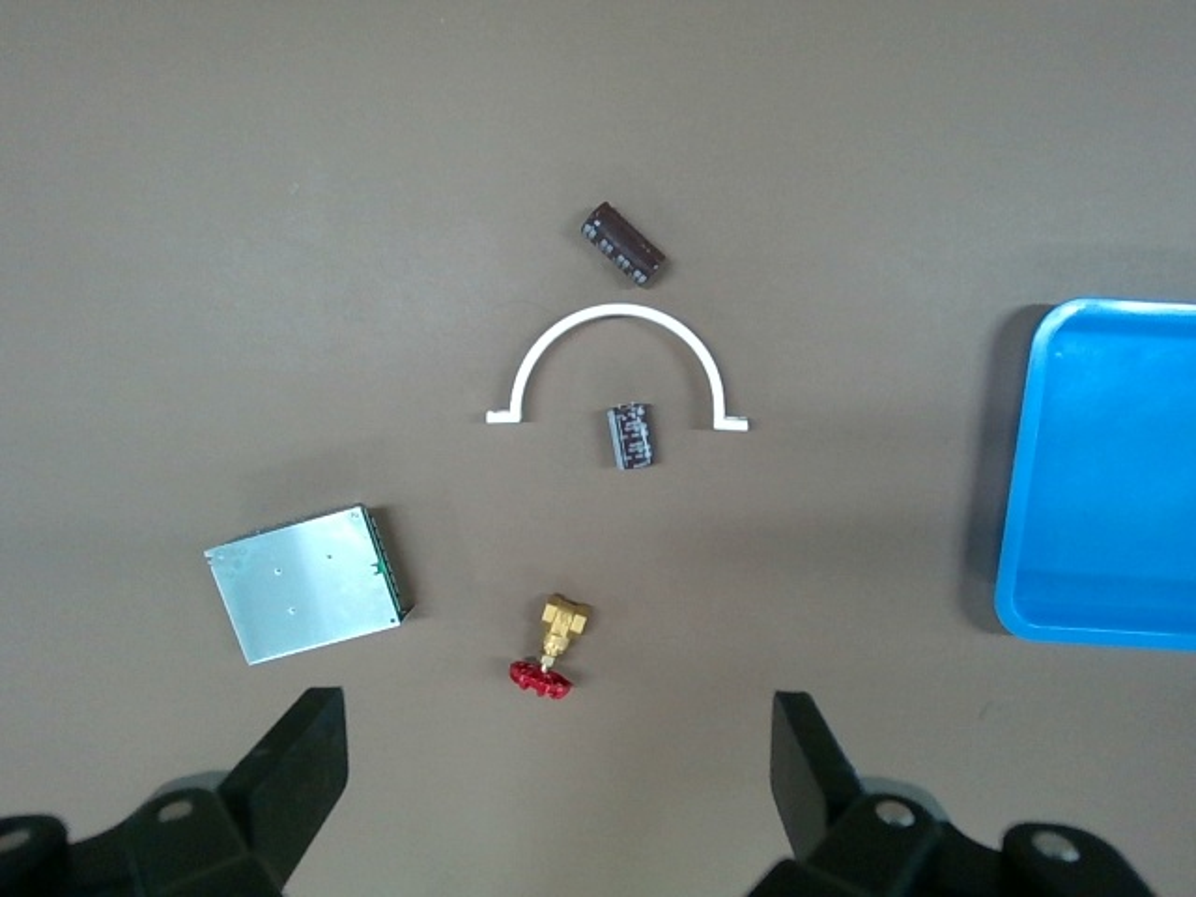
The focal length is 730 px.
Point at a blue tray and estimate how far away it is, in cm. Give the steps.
Position in the image: (1097, 550)
Endpoints: (1096, 299), (1096, 643)
Apparent size = 643 - 299 = 344 px
Actual size ≈ 26.3 cm
Distance = focal length × actual size / apparent size = 730 × 26.3 / 344 = 55.8 cm
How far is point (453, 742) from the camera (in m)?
0.616
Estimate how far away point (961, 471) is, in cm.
57.2
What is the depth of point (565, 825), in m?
0.625
